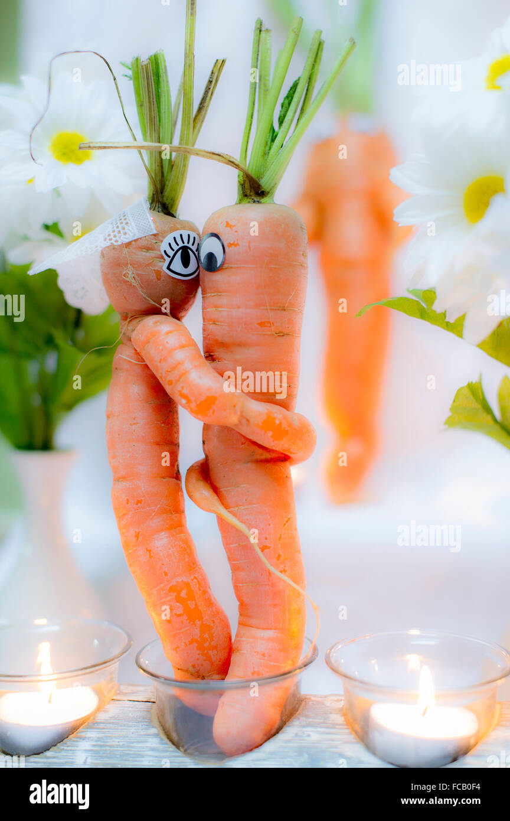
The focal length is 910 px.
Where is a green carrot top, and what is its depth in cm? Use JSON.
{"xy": [290, 111], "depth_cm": 34.1}
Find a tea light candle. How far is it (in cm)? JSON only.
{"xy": [421, 730], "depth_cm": 30.9}
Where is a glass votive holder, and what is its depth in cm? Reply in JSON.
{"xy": [221, 706], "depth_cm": 31.5}
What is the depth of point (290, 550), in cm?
33.6
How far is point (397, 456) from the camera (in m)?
0.419
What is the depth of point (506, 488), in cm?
41.5
